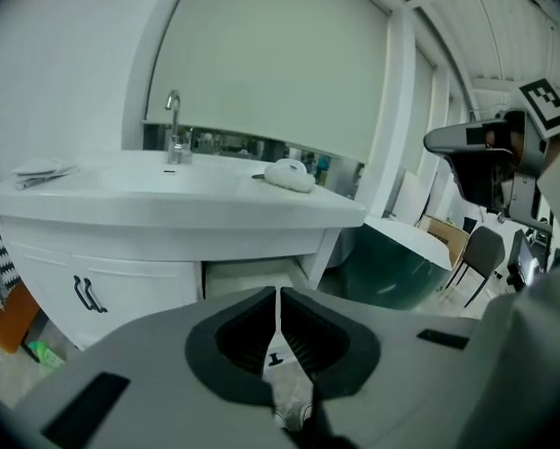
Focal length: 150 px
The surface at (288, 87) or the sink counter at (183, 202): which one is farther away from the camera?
the surface at (288, 87)
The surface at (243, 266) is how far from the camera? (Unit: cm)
about 44.1cm
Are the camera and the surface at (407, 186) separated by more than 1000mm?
yes
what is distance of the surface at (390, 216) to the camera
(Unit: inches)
about 70.2in
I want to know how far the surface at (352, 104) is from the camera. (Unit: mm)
about 852mm
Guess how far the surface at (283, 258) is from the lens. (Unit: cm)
about 46.7cm
